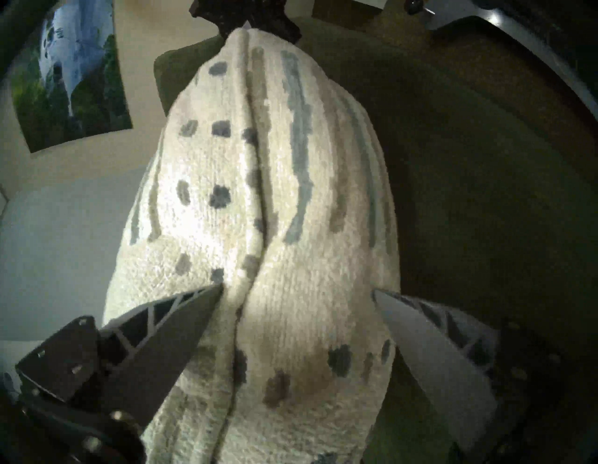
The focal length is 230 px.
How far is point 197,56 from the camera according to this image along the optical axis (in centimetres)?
44.1

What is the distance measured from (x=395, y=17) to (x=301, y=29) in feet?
2.006

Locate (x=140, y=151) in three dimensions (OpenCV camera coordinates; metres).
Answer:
(-1.107, -0.570, 1.452)

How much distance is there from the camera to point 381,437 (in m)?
0.292

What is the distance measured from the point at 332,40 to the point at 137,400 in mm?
474

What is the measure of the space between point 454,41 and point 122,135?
1818mm

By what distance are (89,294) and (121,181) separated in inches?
34.22

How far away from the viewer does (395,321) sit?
0.096 meters

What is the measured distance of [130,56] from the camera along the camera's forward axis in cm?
99.8

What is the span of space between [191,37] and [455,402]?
5.443 feet

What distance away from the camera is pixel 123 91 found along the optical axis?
1.128 meters

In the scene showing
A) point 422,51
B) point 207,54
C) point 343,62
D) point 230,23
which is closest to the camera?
point 230,23

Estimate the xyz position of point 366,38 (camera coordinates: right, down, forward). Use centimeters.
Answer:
(11.2, -31.9, 32.5)

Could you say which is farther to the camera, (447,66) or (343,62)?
(447,66)

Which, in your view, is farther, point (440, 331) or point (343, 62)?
point (343, 62)

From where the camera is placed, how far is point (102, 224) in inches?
47.88

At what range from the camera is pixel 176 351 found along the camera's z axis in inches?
3.15

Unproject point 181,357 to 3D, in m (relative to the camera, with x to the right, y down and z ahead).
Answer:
(-0.046, 0.049, 0.082)

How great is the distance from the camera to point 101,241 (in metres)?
1.146

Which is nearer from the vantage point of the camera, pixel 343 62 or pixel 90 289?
pixel 343 62

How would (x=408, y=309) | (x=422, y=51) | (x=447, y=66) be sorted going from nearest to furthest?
(x=408, y=309), (x=447, y=66), (x=422, y=51)

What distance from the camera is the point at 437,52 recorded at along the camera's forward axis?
1.924 ft

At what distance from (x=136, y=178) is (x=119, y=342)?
1868 millimetres
